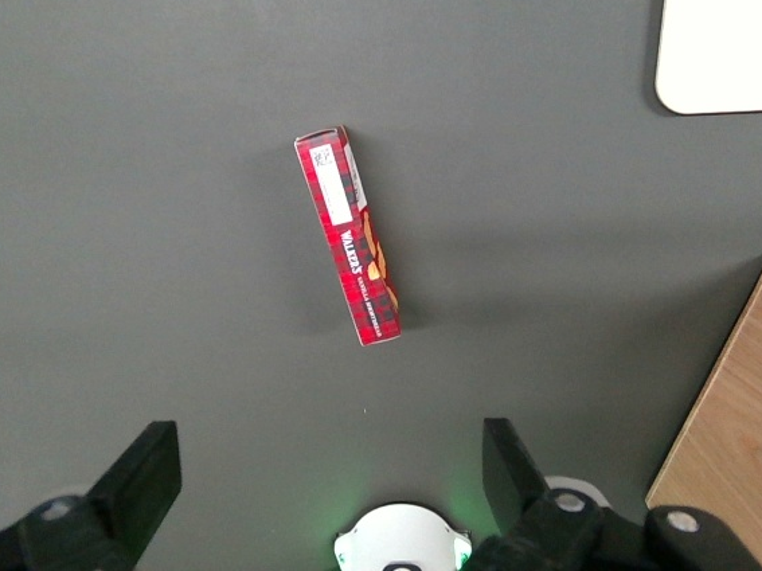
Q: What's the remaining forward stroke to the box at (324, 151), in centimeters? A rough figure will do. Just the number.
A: 34
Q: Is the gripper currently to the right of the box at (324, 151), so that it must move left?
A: yep
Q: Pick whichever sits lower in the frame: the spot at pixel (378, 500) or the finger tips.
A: the spot at pixel (378, 500)
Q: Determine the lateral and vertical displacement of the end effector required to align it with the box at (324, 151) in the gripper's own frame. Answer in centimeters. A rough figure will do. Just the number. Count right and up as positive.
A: [-2, 9]
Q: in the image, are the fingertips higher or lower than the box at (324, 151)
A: lower
